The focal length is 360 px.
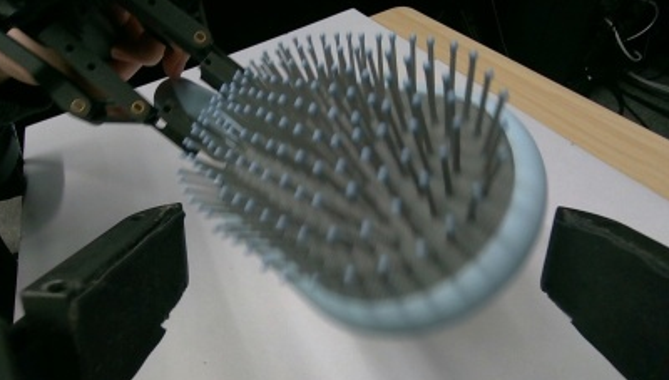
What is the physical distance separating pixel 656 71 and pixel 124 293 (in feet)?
6.275

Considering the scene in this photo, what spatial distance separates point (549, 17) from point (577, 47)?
137 millimetres

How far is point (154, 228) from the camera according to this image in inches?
2.95

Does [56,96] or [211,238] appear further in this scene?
[211,238]

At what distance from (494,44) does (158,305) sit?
155.4 centimetres

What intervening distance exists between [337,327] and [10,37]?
234 millimetres

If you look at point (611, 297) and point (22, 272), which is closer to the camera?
point (611, 297)

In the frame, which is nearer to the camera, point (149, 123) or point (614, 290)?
point (614, 290)

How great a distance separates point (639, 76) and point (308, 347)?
178.6cm

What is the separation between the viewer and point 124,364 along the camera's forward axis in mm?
65

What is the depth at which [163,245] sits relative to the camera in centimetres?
7.6

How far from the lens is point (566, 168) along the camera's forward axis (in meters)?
0.329

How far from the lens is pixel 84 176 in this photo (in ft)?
1.305

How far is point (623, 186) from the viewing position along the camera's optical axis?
0.309 m

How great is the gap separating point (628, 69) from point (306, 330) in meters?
1.716

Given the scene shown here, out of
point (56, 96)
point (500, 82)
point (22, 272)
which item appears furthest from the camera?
point (500, 82)

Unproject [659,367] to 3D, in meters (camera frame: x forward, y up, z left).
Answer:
(0.066, -0.032, -0.058)

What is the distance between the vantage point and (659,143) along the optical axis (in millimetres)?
364

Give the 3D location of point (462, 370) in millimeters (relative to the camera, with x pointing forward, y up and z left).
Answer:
(231, -114, -81)

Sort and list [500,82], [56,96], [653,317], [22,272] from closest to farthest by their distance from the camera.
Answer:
1. [653,317]
2. [56,96]
3. [22,272]
4. [500,82]

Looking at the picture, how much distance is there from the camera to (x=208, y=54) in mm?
164

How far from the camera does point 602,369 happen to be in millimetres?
224

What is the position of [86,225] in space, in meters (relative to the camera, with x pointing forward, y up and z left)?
(0.350, -0.035, 0.244)
